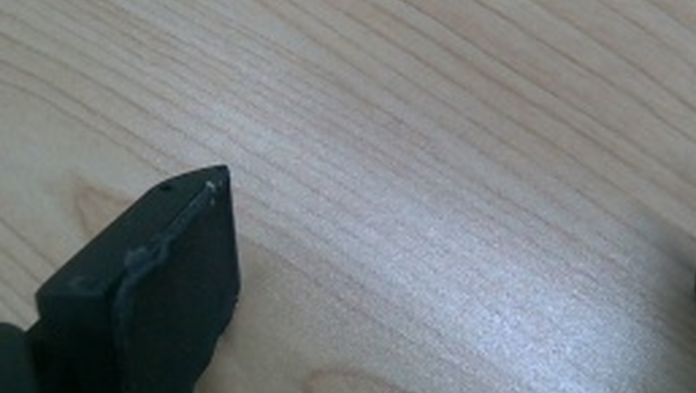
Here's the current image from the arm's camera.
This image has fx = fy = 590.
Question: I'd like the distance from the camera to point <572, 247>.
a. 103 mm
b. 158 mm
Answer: a

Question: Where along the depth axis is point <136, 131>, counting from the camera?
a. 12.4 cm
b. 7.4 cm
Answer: a

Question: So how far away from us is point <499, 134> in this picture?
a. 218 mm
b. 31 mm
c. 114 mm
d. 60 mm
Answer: c

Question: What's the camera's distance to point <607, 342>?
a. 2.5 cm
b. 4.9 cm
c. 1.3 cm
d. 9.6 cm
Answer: d

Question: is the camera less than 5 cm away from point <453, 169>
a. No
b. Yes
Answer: a

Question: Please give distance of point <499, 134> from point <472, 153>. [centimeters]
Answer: 0.7 cm

